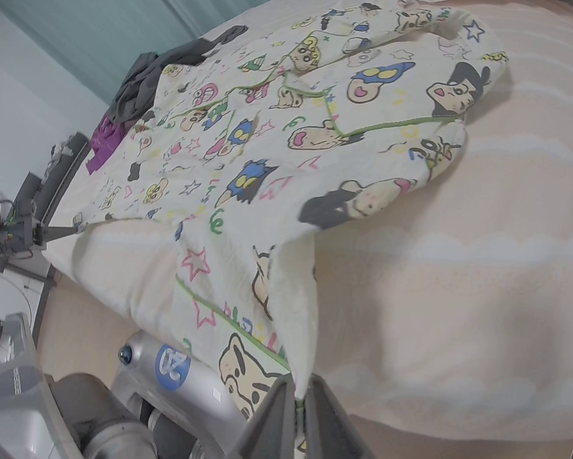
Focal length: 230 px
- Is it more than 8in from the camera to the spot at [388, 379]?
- No.
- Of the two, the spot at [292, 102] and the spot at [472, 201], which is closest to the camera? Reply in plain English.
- Closer: the spot at [472, 201]
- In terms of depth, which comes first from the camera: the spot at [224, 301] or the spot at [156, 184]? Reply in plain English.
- The closer one is the spot at [224, 301].
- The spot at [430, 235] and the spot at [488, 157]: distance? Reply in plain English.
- roughly 3in
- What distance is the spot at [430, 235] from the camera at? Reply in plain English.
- 4in.
